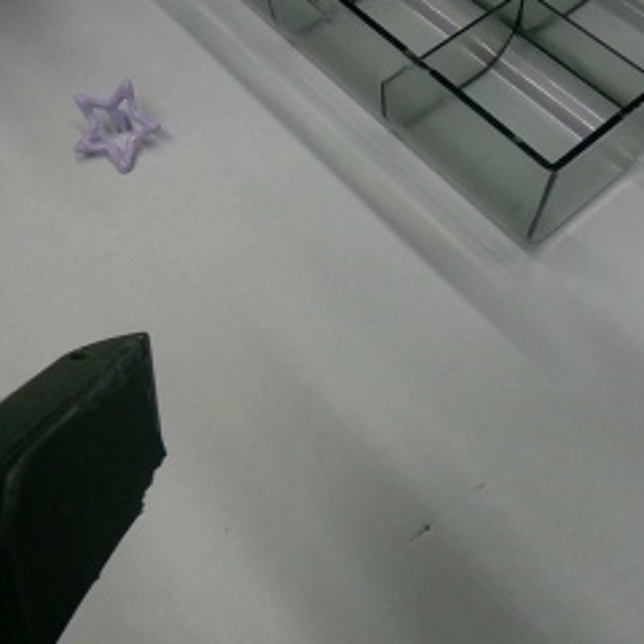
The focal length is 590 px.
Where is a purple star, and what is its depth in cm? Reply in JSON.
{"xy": [130, 119], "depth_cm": 20.3}
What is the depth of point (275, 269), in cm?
17.8
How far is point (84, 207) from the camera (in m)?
0.19
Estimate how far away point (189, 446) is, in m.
0.16
